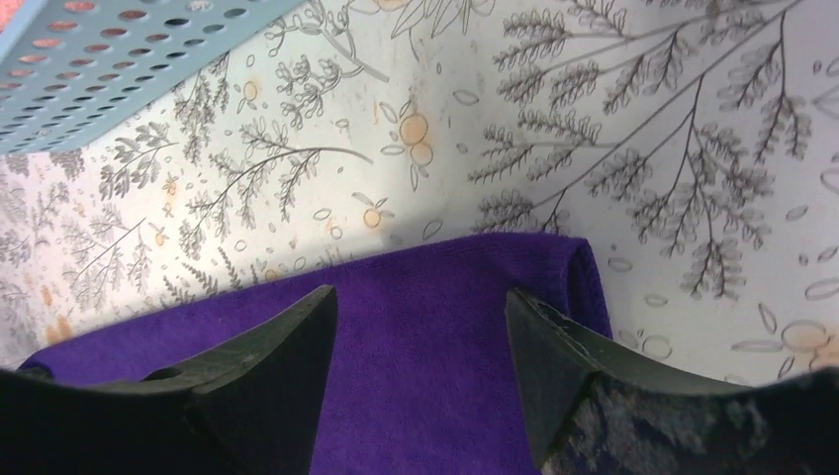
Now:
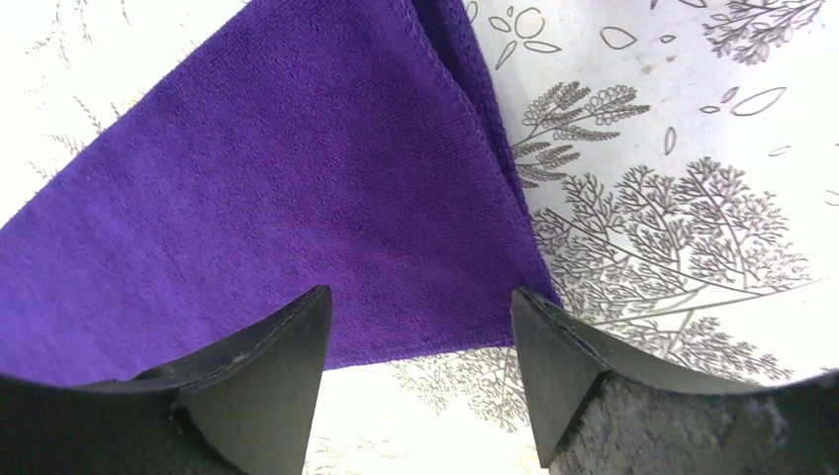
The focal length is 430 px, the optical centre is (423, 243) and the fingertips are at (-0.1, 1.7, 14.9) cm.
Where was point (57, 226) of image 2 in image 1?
[177, 339]
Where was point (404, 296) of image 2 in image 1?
out of view
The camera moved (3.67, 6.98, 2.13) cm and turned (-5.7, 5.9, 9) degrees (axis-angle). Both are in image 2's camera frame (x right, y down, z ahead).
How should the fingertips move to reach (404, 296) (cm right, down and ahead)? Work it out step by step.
Same point in image 1: out of view, so can't triangulate
Depth by eye ≈ 17.3 cm
Right of the camera = (x - centre x) × depth / focal length = (404 - 423) × 17.3 / 430 = -0.8 cm
Down from the camera = (y - centre y) × depth / focal length = (296 - 243) × 17.3 / 430 = 2.1 cm
Offset = (right, down, depth) - fingertips = (-0.8, 2.1, 17.3) - (-0.1, 1.7, 14.9) = (-0.7, 0.4, 2.4) cm
Between the fingers? no
